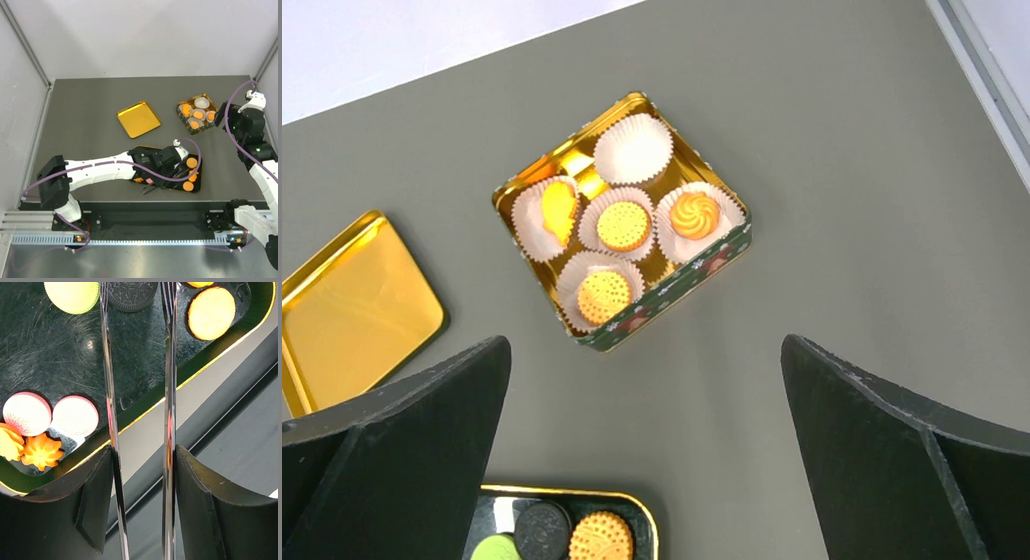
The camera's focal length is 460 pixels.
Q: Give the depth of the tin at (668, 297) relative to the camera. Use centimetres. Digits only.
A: 37.8
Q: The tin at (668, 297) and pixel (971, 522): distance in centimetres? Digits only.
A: 31.9
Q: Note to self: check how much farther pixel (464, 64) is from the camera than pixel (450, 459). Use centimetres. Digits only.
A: 45.2
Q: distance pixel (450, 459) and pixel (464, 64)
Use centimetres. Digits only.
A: 58.0
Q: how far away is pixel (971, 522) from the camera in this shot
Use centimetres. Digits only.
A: 6.2
